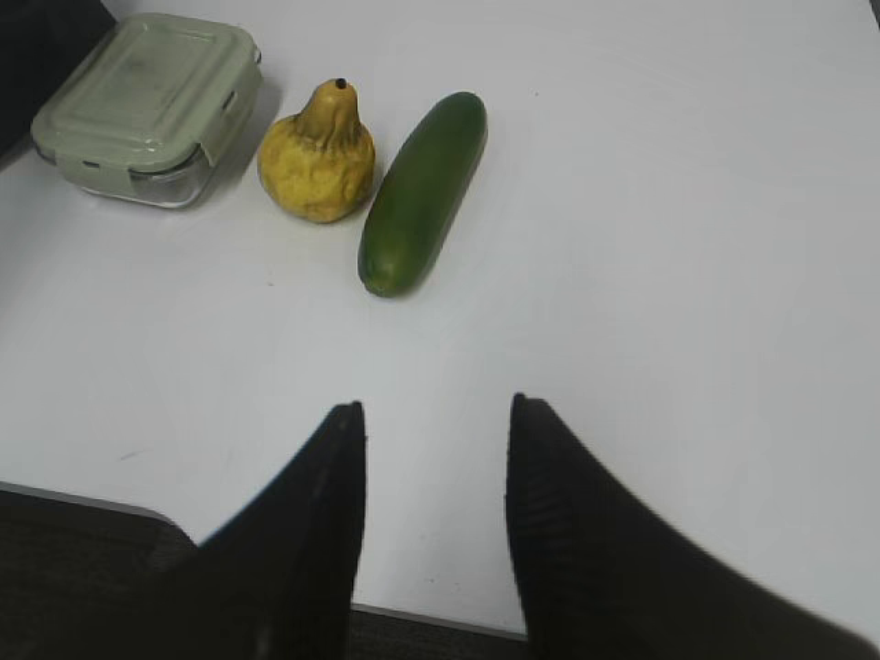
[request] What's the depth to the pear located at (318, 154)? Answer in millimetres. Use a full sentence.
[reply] Looking through the camera, the pear located at (318, 154) is about 394 mm away.
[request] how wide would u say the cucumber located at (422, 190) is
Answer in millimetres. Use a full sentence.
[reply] The real width of the cucumber located at (422, 190) is roughly 52 mm.
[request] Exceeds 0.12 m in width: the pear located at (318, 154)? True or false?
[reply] False
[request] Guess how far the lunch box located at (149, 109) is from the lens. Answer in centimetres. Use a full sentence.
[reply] The distance from the camera to the lunch box located at (149, 109) is 40.3 cm.
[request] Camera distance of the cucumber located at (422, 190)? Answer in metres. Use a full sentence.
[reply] In this image, the depth of the cucumber located at (422, 190) is roughly 0.406 m.
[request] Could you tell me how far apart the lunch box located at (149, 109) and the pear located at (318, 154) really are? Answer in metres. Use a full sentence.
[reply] A string stretched from the lunch box located at (149, 109) to the pear located at (318, 154) would measure 0.106 m.
